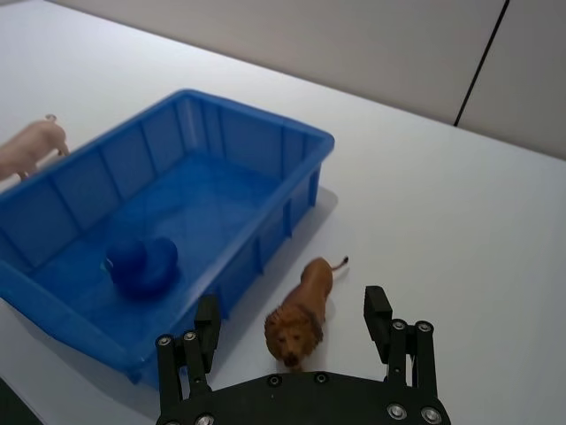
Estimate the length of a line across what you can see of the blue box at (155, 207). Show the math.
Real size ≈ 17.9 cm
Edges: (81, 148), (250, 283)
Size in pixels = √((250 - 81)² + (283 - 148)²) = 216 px
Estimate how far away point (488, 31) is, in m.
0.391
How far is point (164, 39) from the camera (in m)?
0.654
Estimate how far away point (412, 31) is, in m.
0.434
